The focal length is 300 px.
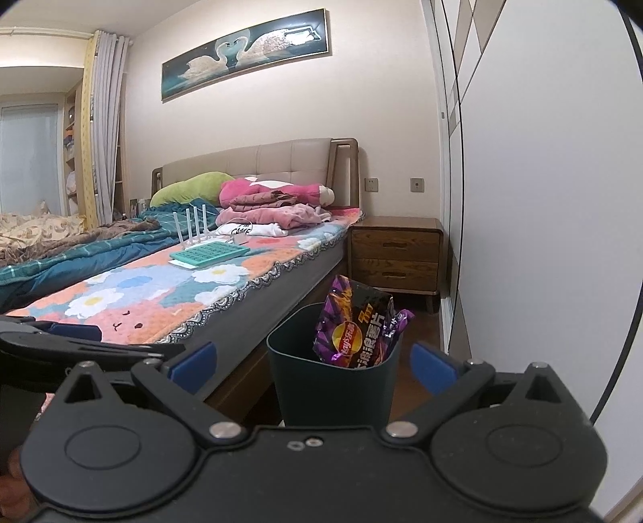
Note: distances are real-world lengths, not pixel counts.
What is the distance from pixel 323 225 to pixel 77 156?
7.941 ft

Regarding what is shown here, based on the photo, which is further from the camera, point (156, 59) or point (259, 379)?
point (156, 59)

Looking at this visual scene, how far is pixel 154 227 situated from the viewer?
47.17 inches

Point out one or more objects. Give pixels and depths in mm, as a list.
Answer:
- dark teal trash bin (334, 386): 430 mm

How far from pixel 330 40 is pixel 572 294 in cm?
206.3

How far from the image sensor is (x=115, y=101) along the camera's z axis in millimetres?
2027

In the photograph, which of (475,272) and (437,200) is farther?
(437,200)

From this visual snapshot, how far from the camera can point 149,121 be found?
85.05 inches

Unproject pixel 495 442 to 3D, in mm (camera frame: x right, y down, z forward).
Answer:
(36, 34, 47)

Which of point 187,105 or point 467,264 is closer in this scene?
point 467,264

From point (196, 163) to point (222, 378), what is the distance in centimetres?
195.0

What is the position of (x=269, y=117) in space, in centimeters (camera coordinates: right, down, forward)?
(-34.3, -110.4, 182.6)

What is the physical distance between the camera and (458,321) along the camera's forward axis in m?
0.91

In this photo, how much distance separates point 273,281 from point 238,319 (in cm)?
18.6

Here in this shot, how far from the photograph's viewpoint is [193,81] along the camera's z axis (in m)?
1.91

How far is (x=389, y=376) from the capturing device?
16.96 inches

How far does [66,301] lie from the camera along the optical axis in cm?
60.7

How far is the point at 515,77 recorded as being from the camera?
0.895 feet
